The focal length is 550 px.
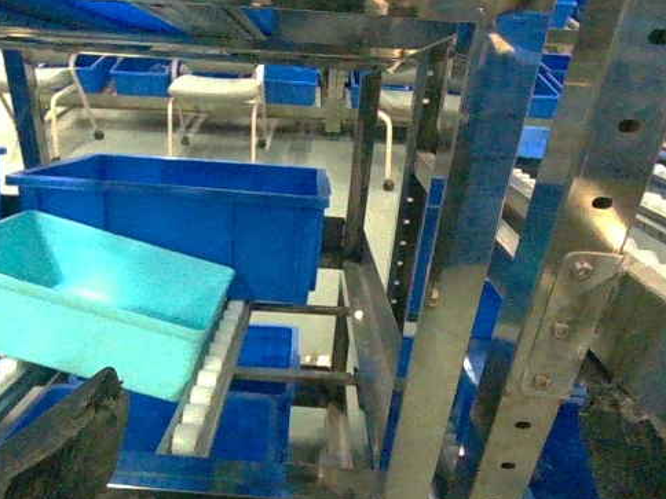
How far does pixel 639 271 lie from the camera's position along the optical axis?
1.199 ft

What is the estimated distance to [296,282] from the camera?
2.824ft

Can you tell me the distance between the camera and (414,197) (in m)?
0.896

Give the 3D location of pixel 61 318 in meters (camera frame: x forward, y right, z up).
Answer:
(0.587, -0.297, -0.075)

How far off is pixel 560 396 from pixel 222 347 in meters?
0.409

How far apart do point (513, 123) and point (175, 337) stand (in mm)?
408

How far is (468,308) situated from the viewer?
401 mm

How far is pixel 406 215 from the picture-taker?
87.3cm

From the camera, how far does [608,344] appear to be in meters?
0.385

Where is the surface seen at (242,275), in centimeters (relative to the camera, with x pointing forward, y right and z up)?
(85.2, -14.0, -4.1)

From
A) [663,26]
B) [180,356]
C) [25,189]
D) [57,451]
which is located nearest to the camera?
[57,451]

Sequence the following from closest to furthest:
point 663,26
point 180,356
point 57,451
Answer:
point 57,451, point 663,26, point 180,356

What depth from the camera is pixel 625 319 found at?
1.218ft

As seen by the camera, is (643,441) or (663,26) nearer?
(643,441)

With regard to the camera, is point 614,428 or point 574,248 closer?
point 614,428

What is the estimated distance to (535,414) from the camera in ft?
1.368

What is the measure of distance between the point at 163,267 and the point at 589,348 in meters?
0.621

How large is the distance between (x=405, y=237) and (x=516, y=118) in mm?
587

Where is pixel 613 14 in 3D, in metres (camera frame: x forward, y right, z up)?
(0.290, 0.142, 0.120)

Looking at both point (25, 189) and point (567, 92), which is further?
point (25, 189)

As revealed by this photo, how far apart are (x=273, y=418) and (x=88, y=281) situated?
375mm

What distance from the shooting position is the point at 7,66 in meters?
1.022

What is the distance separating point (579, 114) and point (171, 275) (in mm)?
654
